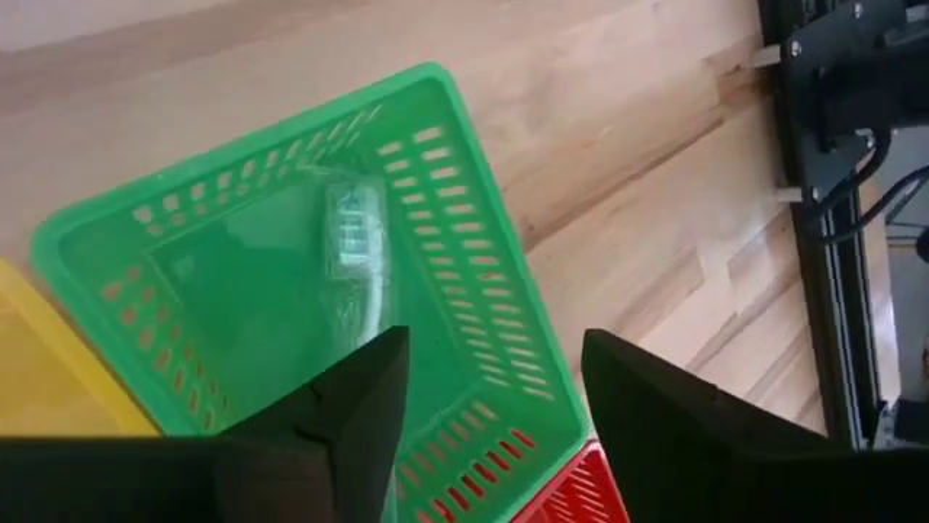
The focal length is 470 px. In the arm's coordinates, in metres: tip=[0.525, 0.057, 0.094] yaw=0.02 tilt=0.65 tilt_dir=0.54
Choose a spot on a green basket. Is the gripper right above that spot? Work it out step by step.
Green basket: pixel (179, 262)
Spot straight below the gripper: (381, 309)
Gap right in the image ~ -0.062 m
Gap up in the image ~ 0.017 m
Image right, in the arm's axes = (cos(yaw), sin(yaw)) = (cos(0.02), sin(0.02)) = (1.000, 0.020)
Image up, in the arm's axes = (-sin(yaw), cos(yaw)) = (-0.020, 1.000)
Move = gap right * image right + gap up * image up = -0.062 * (1.000, 0.020) + 0.017 * (-0.020, 1.000) = (-0.062, 0.016) m
Target = tip + move = (0.525, 0.057) + (-0.062, 0.016) = (0.463, 0.073) m
Distance to move = sqrt((-0.062)**2 + 0.016**2) = 0.064 m
Lined up (within 0.02 m)? 0.064 >= 0.02, so no
